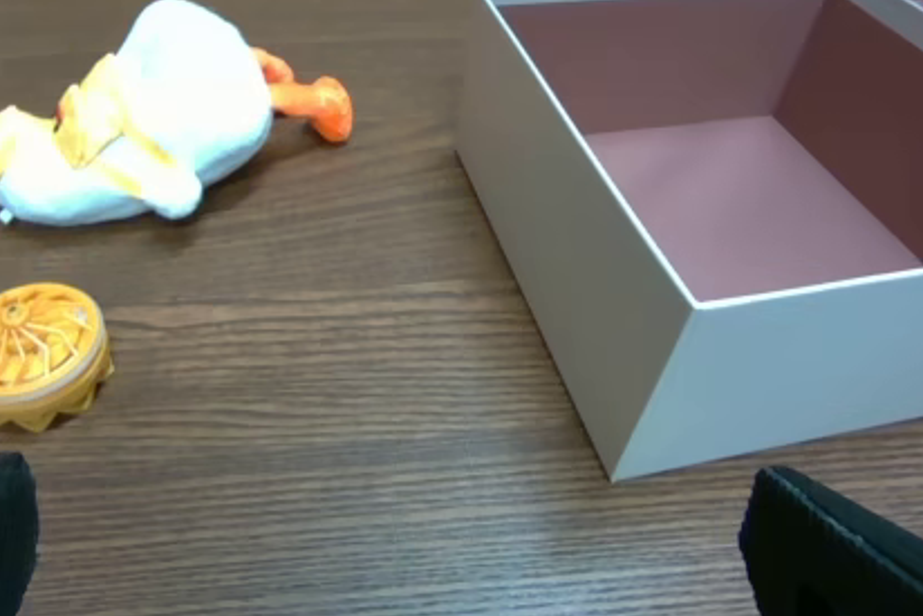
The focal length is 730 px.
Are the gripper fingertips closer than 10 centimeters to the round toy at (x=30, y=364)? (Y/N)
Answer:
N
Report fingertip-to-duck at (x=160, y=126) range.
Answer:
approx. 24.2 centimeters
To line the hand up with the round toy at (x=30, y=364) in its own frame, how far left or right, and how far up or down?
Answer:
left by 12.3 centimeters, down by 7.5 centimeters
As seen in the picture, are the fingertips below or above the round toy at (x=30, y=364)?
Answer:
below
